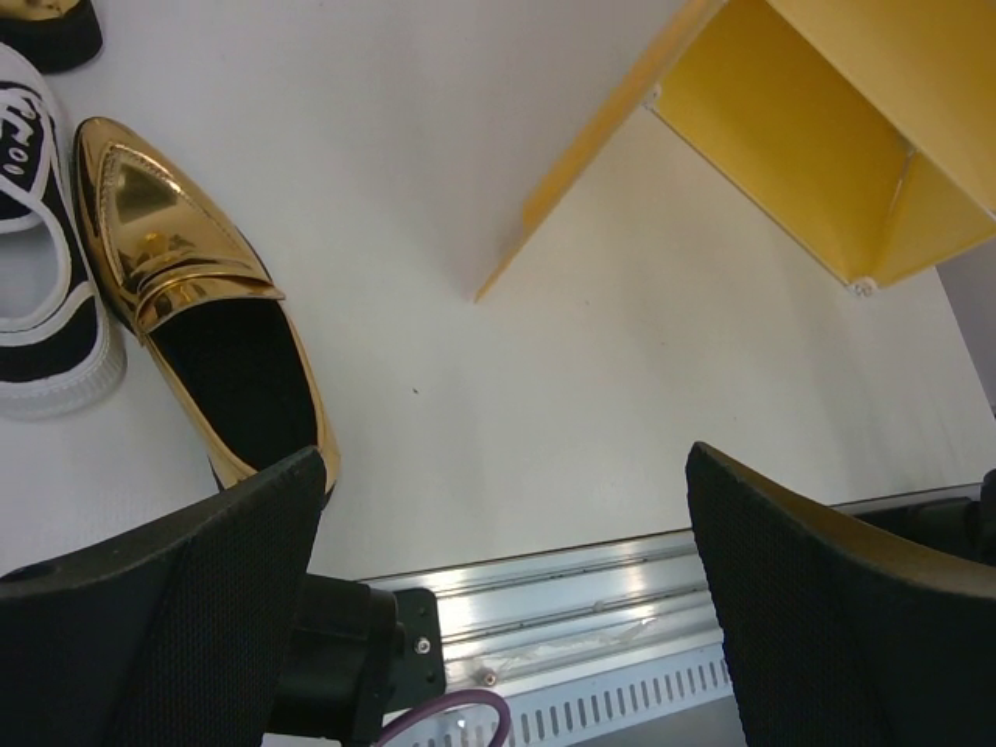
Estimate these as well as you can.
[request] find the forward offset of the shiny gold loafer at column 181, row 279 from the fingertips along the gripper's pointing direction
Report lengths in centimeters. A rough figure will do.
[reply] 18
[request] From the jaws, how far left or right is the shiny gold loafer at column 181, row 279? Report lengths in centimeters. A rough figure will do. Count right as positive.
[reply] -18
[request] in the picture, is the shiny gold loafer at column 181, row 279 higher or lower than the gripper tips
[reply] higher
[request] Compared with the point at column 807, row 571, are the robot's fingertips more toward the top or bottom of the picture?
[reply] top
